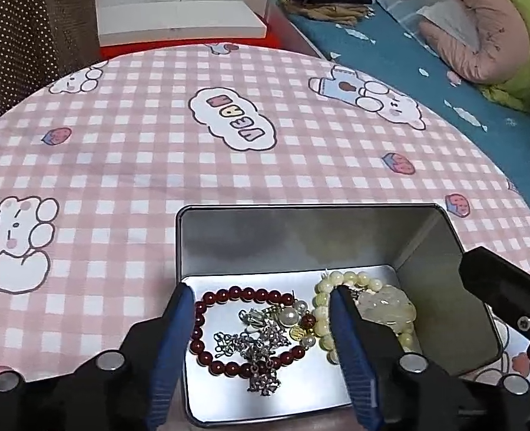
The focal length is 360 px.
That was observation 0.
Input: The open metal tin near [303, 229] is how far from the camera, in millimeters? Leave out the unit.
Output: 185
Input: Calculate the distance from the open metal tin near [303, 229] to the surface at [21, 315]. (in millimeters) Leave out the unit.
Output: 171
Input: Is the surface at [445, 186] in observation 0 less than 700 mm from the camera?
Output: Yes
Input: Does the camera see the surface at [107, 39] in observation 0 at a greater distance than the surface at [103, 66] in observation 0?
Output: Yes
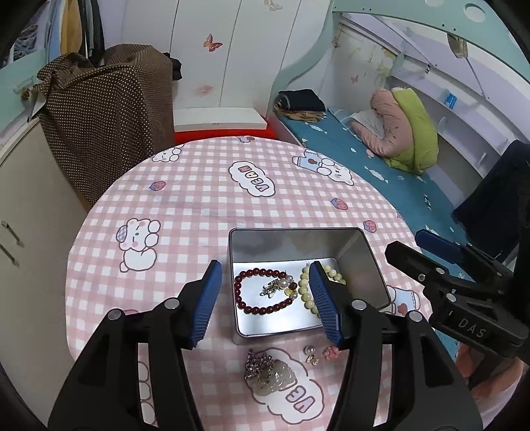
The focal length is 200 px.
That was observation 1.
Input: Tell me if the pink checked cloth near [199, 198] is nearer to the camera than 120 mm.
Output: No
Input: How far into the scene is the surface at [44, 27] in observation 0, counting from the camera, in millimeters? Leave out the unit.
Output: 530
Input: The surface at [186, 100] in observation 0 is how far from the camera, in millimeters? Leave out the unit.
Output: 317
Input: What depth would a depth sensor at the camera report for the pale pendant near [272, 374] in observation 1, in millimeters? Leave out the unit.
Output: 146
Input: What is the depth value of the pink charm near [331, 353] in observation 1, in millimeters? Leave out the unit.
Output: 170
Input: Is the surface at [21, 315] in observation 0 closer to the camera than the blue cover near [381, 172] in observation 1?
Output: Yes
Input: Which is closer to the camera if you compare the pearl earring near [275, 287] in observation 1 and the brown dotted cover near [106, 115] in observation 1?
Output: pearl earring
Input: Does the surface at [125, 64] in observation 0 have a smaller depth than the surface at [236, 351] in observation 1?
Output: No
